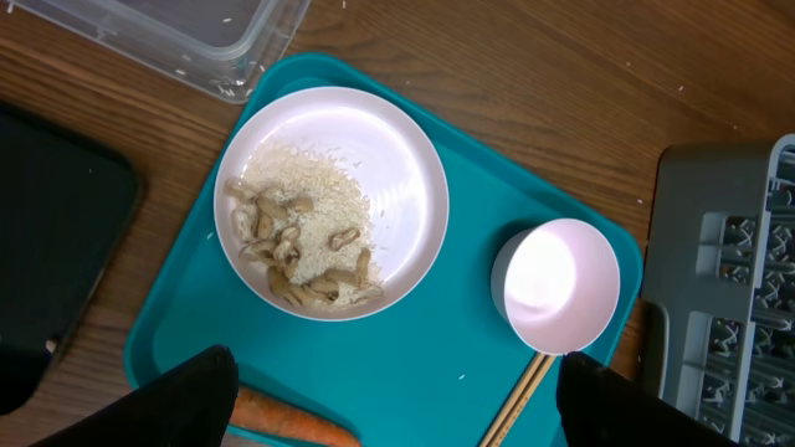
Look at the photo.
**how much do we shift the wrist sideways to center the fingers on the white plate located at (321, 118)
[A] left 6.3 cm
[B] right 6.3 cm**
A

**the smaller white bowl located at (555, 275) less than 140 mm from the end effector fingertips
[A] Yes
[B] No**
B

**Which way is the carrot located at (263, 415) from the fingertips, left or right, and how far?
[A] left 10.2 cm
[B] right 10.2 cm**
A

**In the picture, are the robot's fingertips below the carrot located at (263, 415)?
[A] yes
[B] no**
B

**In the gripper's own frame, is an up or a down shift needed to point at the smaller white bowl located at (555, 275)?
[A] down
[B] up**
A

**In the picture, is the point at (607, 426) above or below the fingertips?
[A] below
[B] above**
A

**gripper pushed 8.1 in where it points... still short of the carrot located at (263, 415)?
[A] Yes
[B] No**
B

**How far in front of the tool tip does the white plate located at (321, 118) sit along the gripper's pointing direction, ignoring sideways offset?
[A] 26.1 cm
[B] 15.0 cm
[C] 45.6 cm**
A

